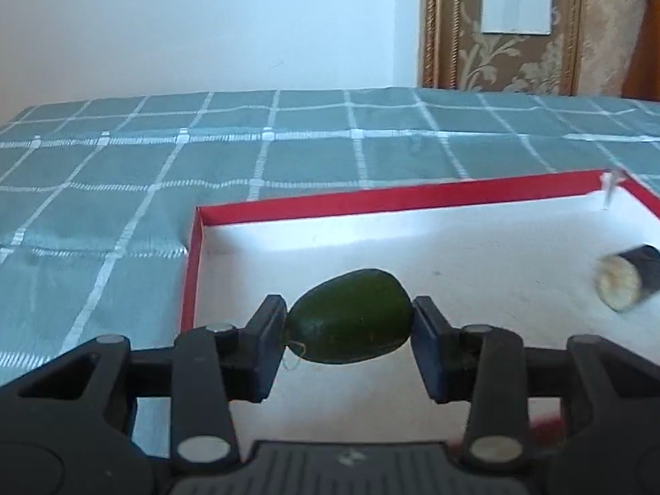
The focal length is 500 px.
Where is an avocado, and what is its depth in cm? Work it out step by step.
Location: (358, 315)
Edges: (333, 278), (362, 360)
Apparent size = √((362 − 333)² + (360 − 278)²) = 87 px
Actual size ≈ 2.5 cm
Depth = focal length × actual size / apparent size = 500 × 2.5 / 87 = 14.4 cm
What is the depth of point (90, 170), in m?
0.43
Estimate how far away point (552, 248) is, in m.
0.32
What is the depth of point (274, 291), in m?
0.28
